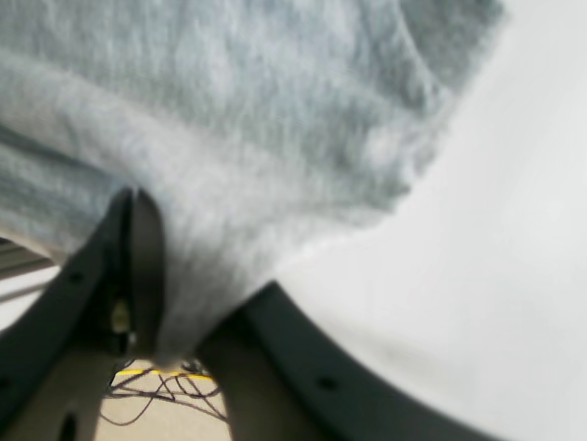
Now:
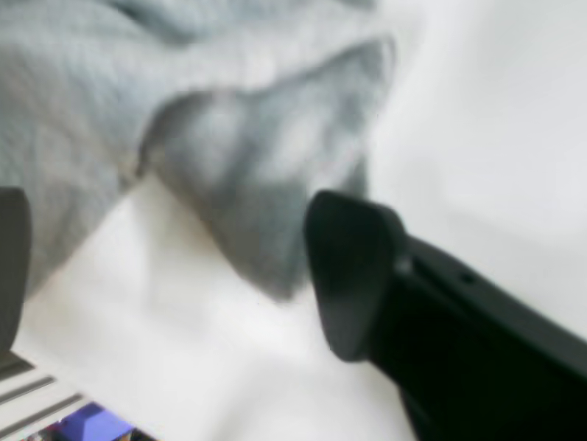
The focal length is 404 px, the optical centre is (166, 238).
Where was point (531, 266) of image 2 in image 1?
[585, 122]
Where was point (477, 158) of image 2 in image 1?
[552, 19]
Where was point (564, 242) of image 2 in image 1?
out of view
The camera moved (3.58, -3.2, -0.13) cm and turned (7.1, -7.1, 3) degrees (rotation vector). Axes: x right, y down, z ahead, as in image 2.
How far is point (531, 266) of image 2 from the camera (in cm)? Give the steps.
In image 1: (585, 122)
Lens distortion: too large to triangulate
Depth by eye ≈ 9.8 cm
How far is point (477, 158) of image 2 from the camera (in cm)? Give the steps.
In image 1: (552, 19)
Lens distortion: too large to triangulate
Depth by eye ≈ 10.3 cm
